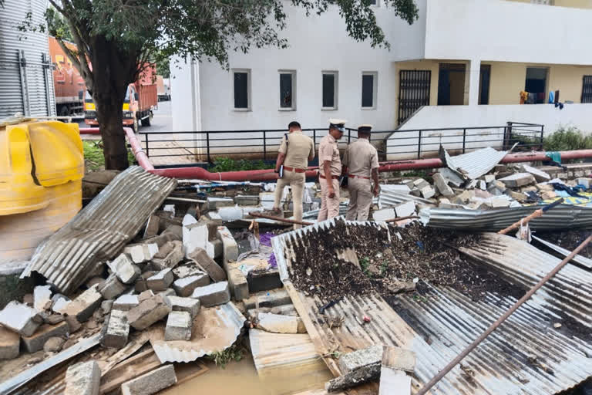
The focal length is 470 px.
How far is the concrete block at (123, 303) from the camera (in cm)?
508.2
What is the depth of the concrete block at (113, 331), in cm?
477.0
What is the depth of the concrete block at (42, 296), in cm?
535.9
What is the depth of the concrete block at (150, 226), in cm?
668.4
